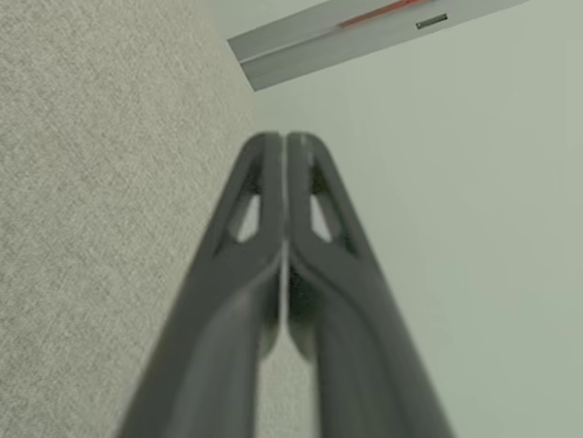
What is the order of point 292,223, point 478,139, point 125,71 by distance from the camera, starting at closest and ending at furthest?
point 292,223 → point 125,71 → point 478,139

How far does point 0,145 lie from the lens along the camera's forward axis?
8.65 inches

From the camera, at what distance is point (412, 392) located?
67mm

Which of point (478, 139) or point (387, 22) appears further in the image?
point (478, 139)

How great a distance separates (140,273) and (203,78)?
14.8cm

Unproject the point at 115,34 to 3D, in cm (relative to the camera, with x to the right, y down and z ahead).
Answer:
(-8.1, -8.5, 30.1)

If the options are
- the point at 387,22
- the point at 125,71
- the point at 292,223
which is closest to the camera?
the point at 292,223

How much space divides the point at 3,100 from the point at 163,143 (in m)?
0.10

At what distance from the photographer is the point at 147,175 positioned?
0.30m

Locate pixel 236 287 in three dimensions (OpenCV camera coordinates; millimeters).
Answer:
(-6, 7, 76)

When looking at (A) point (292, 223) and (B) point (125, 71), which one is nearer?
(A) point (292, 223)

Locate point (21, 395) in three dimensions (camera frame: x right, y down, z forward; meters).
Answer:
(-0.082, 0.053, 0.211)

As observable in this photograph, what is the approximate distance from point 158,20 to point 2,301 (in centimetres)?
19.2

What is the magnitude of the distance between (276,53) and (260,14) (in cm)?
5.4

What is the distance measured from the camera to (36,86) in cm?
24.3

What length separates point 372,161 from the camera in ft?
2.86

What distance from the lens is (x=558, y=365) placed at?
1071mm

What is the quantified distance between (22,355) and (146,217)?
91 millimetres

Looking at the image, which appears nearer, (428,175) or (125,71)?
(125,71)

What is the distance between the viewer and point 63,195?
0.24 meters

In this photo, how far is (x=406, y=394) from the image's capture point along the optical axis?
6.7cm

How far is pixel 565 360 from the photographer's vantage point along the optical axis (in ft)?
3.49

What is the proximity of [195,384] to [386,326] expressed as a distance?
21 mm
